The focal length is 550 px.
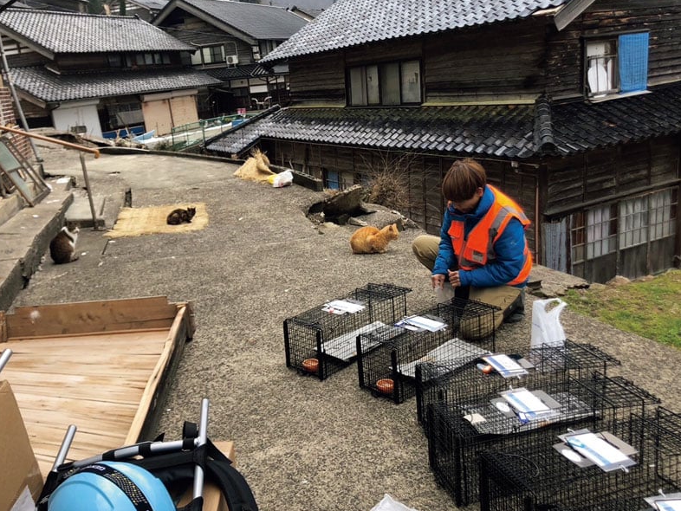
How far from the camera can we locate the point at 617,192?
32.2 feet

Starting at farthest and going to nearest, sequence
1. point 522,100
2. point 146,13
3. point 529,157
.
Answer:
1. point 146,13
2. point 522,100
3. point 529,157

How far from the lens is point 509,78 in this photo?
9.50 meters

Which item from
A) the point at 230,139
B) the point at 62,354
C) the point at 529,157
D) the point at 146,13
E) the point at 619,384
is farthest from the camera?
the point at 146,13

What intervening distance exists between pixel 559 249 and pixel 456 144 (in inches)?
97.8

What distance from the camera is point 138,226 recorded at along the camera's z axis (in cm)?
848

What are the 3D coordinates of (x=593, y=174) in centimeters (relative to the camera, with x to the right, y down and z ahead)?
(431, -138, 939)

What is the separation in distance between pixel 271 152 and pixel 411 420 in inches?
536

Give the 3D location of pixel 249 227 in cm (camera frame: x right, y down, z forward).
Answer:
(-138, -43, 821)

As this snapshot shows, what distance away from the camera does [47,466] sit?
8.39 feet

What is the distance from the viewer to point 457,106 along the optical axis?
34.9ft

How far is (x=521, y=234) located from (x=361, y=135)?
8268mm

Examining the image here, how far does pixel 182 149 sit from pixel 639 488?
19325mm

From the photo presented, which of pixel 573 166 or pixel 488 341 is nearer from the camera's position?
pixel 488 341

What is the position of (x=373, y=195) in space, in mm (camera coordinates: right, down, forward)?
(639, -1163, 10518)

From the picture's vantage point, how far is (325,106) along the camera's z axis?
14.5 meters

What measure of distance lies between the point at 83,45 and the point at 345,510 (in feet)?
89.5

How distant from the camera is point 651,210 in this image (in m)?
10.5

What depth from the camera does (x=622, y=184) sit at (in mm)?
9862

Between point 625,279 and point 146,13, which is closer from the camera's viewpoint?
point 625,279

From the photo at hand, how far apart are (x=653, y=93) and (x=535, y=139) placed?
12.0 ft

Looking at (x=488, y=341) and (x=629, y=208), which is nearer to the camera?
(x=488, y=341)

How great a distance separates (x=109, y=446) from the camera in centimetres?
279
